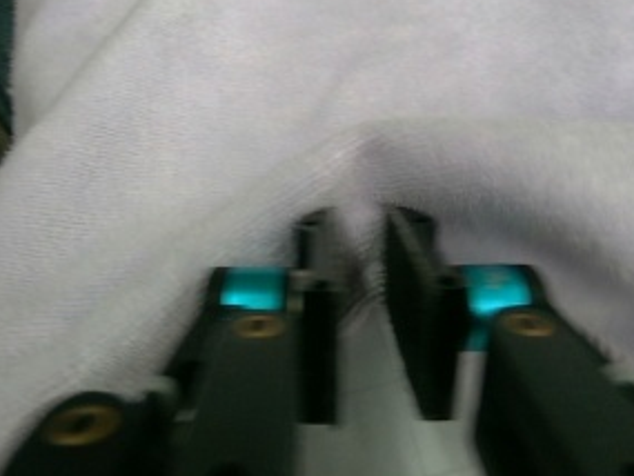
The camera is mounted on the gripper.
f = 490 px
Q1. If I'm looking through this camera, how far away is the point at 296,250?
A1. Somewhere near 9.8 cm.

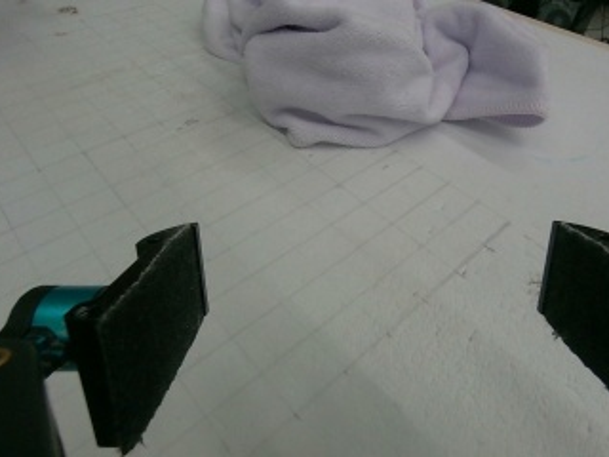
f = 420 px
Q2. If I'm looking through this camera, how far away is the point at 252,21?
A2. Somewhere near 24.4 cm.

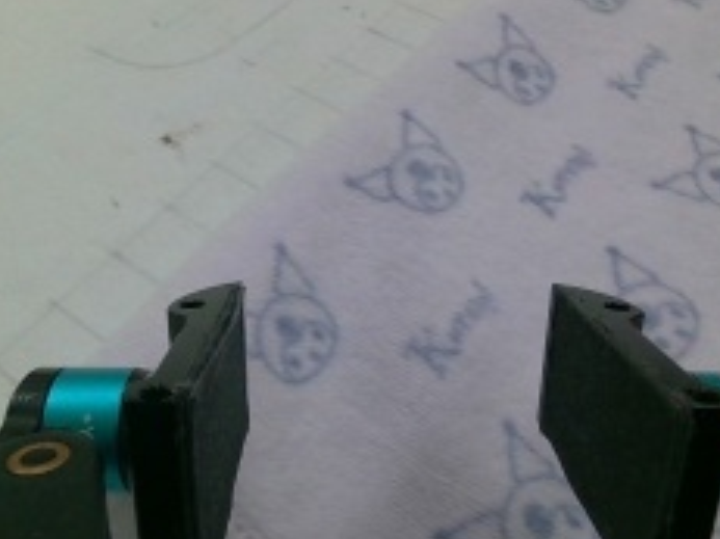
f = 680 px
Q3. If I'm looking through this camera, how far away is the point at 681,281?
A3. Somewhere near 17.5 cm.

